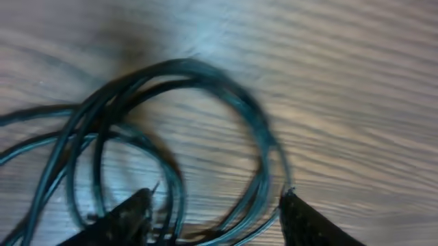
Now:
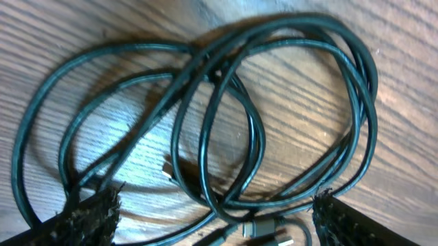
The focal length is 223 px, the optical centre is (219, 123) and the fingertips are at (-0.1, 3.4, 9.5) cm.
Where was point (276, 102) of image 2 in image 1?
[182, 141]
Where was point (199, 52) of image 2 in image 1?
[76, 113]
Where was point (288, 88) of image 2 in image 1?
[189, 126]
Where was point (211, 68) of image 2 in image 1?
[92, 125]
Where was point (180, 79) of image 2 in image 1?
[61, 142]
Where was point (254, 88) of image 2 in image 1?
[156, 133]
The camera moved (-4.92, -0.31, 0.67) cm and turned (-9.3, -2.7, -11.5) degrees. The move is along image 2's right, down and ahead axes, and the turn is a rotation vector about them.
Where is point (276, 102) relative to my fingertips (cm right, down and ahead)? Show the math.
Match in image 1: (182, 141)
Lens distortion: small
Without the rotation = (182, 141) rotated by (9.3, 2.7, 11.5) degrees = (193, 98)
Parallax in x = 193 − 276 = -83 px
Pixels from centre = 193 − 219 = -26 px
Depth = (focal length × move right − pixels from centre × move ahead) ÷ parallax = (223 × (-4.92) − (-26) × 0.67) ÷ (-83) = (-1097.16 − (-17.42)) ÷ (-83) = -1079.74 ÷ (-83) = 13.0 cm
Right of the camera = (x − centre x) × depth ÷ focal length = (276 − 219) × 13.0 ÷ 223 = 3.3 cm
Down from the camera = (y − centre y) × depth ÷ focal length = (102 − 123) × 13.0 ÷ 223 = -1.2 cm
Offset = (right, down, depth) − fingertips = (3.3, -1.2, 13.0) − (-0.1, 3.4, 9.5) = (3.4, -4.6, 3.5) cm
Between the fingers? no
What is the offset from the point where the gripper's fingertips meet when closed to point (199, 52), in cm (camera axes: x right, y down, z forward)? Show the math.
Match in image 1: (76, 113)
Lens distortion: small
Without the rotation = (76, 113) rotated by (9.3, 2.7, 11.5) degrees = (95, 50)
Parallax in x = 95 − 199 = -104 px
Pixels from centre = 95 − 219 = -124 px
Depth = (focal length × move right − pixels from centre × move ahead) ÷ parallax = (223 × (-4.92) − (-124) × 0.67) ÷ (-104) = (-1097.16 − (-83.08)) ÷ (-104) = -1014.08 ÷ (-104) = 9.8 cm
Right of the camera = (x − centre x) × depth ÷ focal length = (199 − 219) × 9.8 ÷ 223 = -0.9 cm
Down from the camera = (y − centre y) × depth ÷ focal length = (52 − 123) × 9.8 ÷ 223 = -3.1 cm
Offset = (right, down, depth) − fingertips = (-0.9, -3.1, 9.8) − (-0.1, 3.4, 9.5) = (-0.8, -6.5, 0.3) cm
Between the fingers? no
